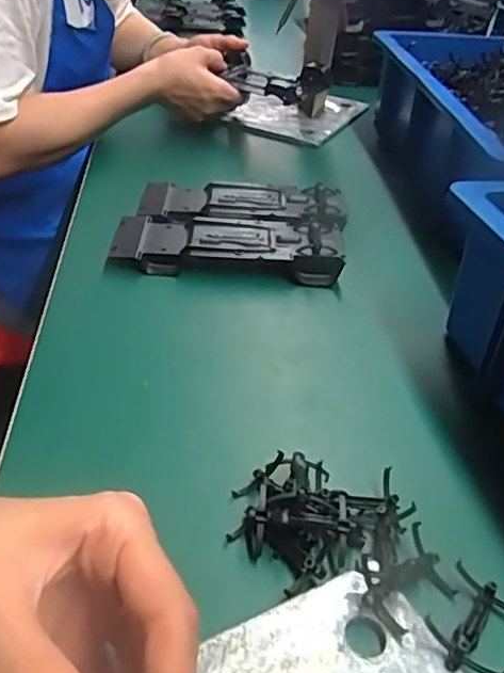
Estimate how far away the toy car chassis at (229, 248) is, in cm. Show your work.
Endpoints: (112, 241), (345, 258)
Actual span ≈ 20.2 cm
Span in pixels = sqrt((345 - 112)^2 + (258 - 241)^2) = 234 px
Focal length ≈ 620 px
Distance from the camera = focal length * actual span / span in pixels = 620 * 20.2 / 234 = 53.5 cm
